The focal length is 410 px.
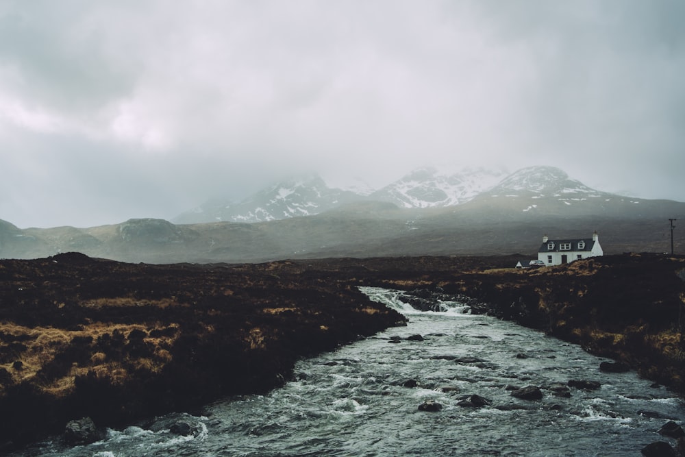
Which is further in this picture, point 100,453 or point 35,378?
point 35,378

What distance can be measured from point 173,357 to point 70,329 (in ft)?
29.7

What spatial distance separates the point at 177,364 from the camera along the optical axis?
66.0 ft

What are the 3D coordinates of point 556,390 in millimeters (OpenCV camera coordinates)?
(9983, 7539, 18938)

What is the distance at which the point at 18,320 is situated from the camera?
25.4m

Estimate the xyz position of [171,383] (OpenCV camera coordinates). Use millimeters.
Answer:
(-7780, 7047, 18484)

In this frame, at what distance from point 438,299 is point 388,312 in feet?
49.7

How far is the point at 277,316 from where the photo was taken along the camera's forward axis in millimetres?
33781

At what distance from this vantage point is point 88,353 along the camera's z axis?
20.2 m

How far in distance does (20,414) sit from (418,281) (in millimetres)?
62682

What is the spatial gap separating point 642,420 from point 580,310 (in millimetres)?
21431

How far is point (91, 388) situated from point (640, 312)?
3353 centimetres

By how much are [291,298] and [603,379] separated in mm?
31438

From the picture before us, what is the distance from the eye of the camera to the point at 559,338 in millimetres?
32438

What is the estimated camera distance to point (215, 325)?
28031 millimetres

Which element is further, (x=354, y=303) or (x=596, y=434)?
(x=354, y=303)

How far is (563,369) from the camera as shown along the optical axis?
74.3 feet

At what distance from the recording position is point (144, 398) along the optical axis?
17.2 meters

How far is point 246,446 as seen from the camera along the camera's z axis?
14.1m

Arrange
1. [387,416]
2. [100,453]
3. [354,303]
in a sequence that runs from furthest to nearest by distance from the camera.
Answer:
[354,303] → [387,416] → [100,453]

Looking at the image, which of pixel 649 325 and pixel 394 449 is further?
pixel 649 325

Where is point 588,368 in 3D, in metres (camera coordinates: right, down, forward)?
(13.71, 7.82, 22.61)

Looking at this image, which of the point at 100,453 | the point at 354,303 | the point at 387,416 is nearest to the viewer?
the point at 100,453
